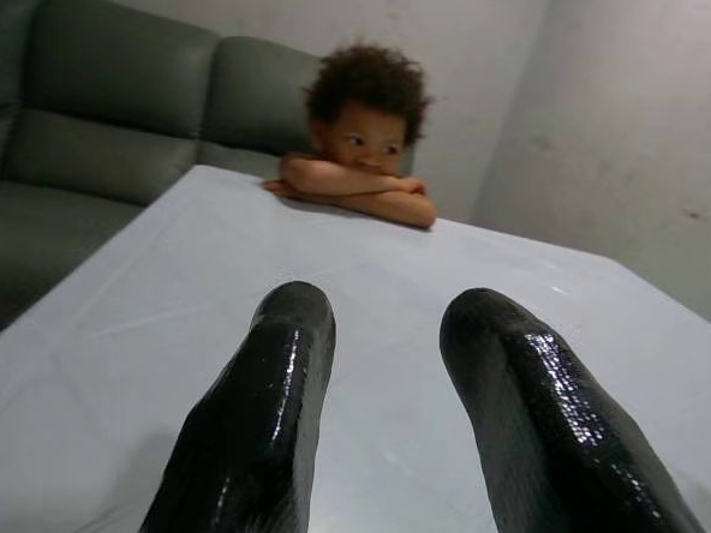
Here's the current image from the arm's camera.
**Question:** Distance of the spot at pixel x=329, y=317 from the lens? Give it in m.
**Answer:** Measured from the camera, the spot at pixel x=329, y=317 is 0.093 meters away.

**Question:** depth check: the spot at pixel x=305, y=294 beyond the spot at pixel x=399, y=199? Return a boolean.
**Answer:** False

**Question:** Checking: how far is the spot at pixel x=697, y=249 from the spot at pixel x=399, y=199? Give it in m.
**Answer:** The real-world distance between the spot at pixel x=697, y=249 and the spot at pixel x=399, y=199 is approximately 0.630 meters.

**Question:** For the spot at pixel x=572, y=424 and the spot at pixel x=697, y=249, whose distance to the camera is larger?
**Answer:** Ranking the spot at pixel x=572, y=424 and the spot at pixel x=697, y=249 by depth, the farther comes out as the spot at pixel x=697, y=249.

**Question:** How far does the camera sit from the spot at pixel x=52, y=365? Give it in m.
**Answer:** The spot at pixel x=52, y=365 sits 0.253 meters from the camera.

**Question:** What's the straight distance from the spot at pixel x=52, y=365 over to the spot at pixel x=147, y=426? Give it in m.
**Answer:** The straight-line distance between the spot at pixel x=52, y=365 and the spot at pixel x=147, y=426 is 0.066 meters.

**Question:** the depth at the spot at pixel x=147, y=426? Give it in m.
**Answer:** The spot at pixel x=147, y=426 appears at a camera distance of 0.232 meters.

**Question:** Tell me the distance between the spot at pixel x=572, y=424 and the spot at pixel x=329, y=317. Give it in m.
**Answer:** Straight-line distance, the spot at pixel x=572, y=424 to the spot at pixel x=329, y=317: 0.046 meters.

